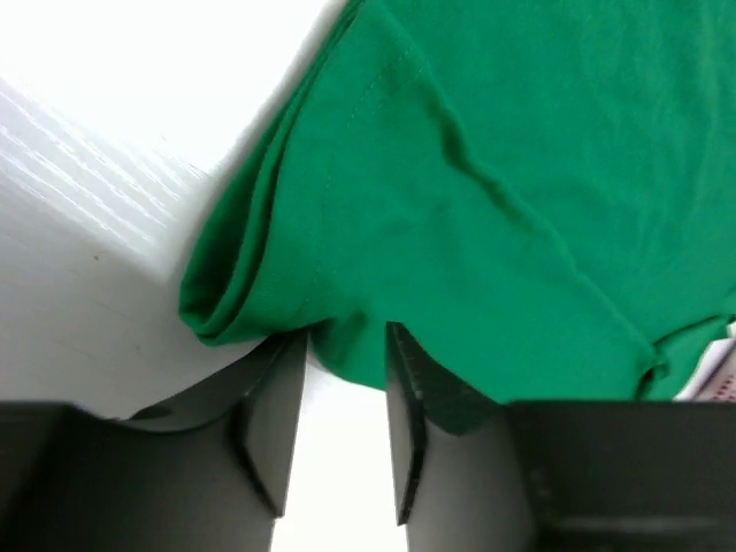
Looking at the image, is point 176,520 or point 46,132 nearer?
point 176,520

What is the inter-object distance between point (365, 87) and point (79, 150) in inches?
2.96

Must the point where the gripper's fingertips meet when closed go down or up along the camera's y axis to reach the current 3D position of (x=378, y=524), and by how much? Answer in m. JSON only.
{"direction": "down", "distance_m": 0.115}

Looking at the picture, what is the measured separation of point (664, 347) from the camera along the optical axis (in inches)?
14.74

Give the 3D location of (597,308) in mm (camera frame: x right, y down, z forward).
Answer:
(149, 18, 281)

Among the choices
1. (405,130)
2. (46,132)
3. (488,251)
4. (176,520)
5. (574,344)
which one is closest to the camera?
(176,520)

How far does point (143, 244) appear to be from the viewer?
0.111 m

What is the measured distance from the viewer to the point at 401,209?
0.155 metres

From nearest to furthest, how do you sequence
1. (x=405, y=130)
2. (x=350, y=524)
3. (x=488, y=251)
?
(x=405, y=130), (x=488, y=251), (x=350, y=524)

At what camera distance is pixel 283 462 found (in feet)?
0.456

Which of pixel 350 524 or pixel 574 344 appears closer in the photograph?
pixel 350 524

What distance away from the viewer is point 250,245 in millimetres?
122

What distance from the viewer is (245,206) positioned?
0.121 m

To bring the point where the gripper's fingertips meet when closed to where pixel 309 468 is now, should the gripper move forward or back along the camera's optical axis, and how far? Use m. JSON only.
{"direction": "forward", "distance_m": 0.038}

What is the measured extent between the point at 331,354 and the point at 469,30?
118mm

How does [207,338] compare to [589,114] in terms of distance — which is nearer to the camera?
[207,338]

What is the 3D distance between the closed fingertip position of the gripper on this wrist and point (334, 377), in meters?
0.031

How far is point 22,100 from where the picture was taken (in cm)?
8.7

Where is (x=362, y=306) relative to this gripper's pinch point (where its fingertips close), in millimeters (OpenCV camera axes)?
(7, -7, 13)

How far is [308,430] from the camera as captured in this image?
0.176 metres

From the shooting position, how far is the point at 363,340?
0.169m

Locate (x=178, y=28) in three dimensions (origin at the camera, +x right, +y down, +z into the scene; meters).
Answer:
(-0.039, -0.055, 0.097)

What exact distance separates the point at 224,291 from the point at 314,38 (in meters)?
0.071

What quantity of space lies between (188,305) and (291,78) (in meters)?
0.066

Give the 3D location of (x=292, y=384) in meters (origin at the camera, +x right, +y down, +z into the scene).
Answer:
(-0.021, 0.034, 0.146)

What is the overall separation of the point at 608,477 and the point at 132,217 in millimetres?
108

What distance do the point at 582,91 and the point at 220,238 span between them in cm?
16.2
